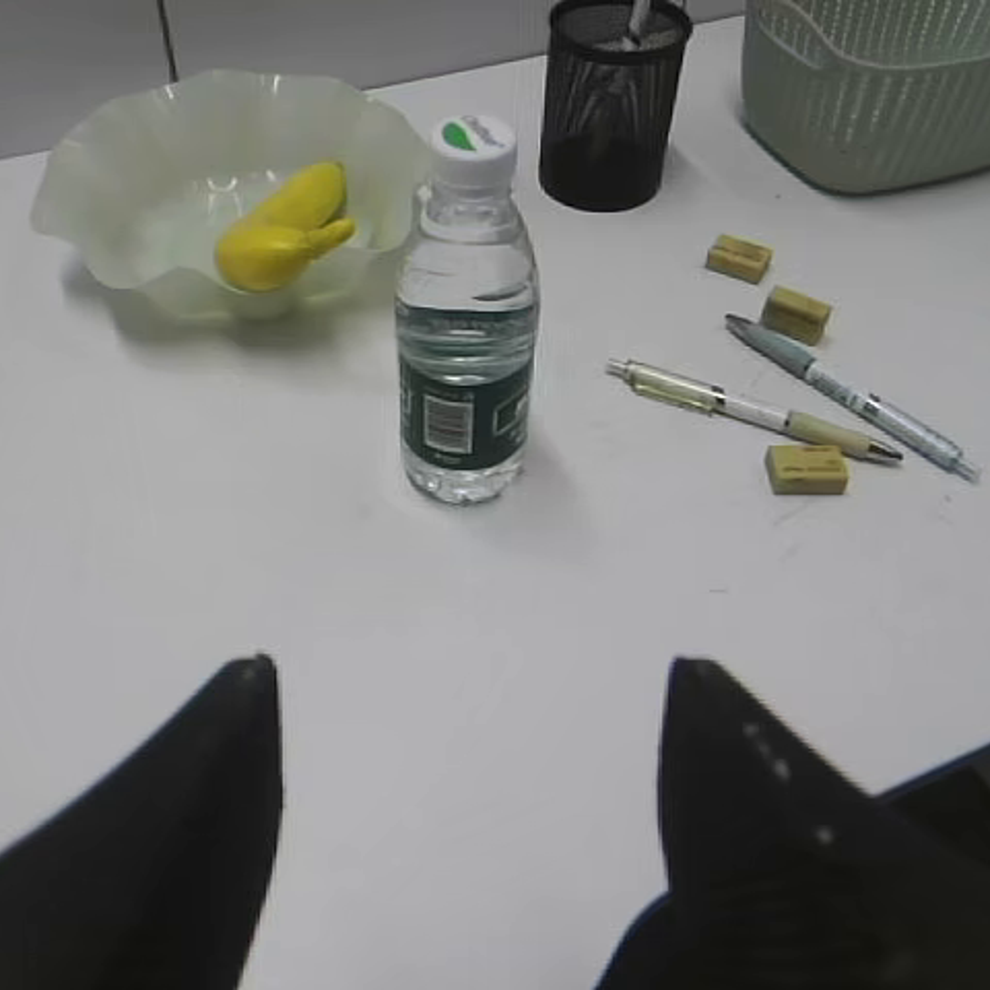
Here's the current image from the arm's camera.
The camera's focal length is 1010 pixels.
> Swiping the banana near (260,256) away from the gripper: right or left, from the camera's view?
left
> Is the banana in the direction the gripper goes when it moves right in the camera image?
no
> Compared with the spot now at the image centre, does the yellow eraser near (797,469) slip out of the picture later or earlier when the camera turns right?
later
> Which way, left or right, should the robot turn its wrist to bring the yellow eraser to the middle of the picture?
right
